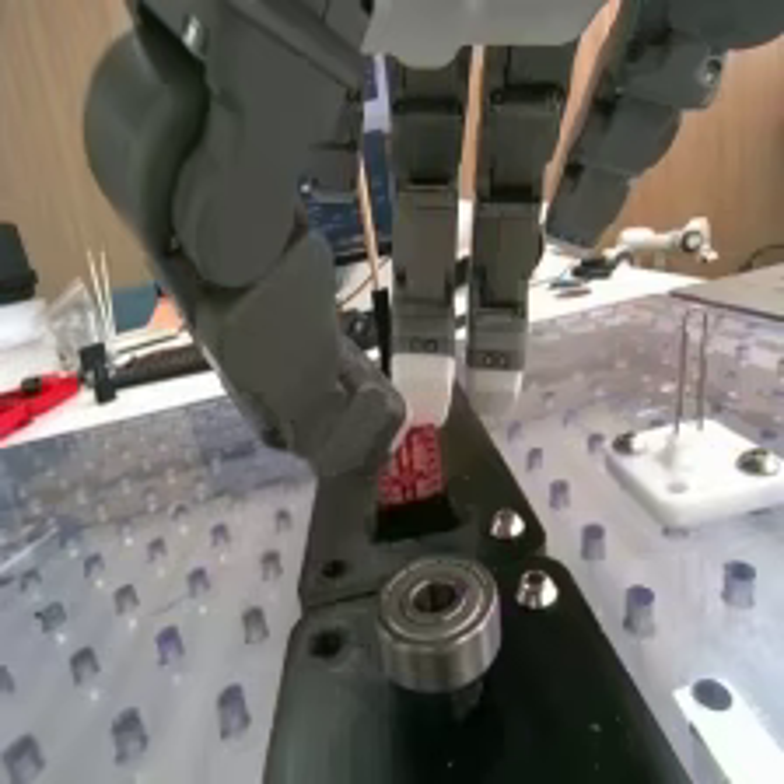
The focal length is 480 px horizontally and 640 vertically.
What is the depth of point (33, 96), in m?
2.413
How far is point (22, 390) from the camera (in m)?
0.844
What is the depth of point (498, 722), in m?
0.087
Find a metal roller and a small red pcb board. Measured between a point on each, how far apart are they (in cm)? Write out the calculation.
Metal roller: at (439, 621), depth ≈ 8.5 cm
Small red pcb board: at (414, 470), depth ≈ 14.7 cm
Difference in the image plane ≈ 1.3 cm
Depth difference = 14.7 − 8.5 = 6.2 cm
Distance = √(difference in the image plane² + depth difference²) = √(1.3² + 6.2²) = 6.3 cm
